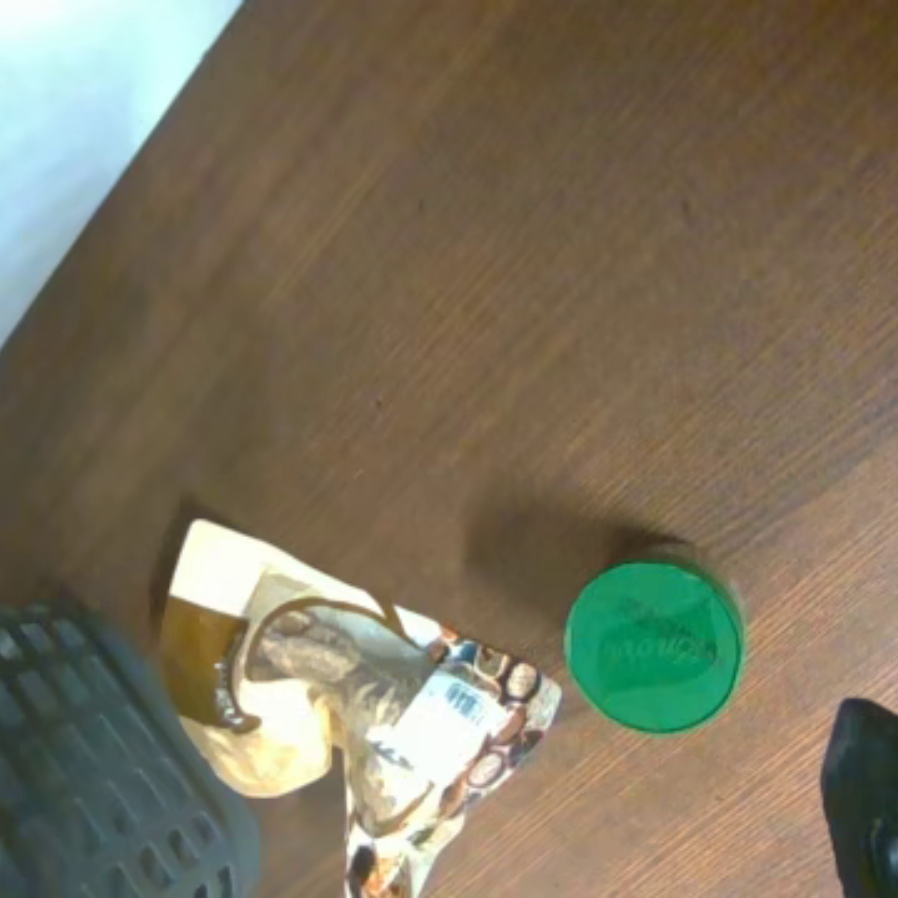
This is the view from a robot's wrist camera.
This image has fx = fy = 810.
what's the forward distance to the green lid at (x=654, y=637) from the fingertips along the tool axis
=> 17.7 cm
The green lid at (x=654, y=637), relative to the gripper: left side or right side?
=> right
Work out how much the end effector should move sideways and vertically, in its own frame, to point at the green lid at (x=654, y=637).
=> 9.1 cm right, 12.2 cm down
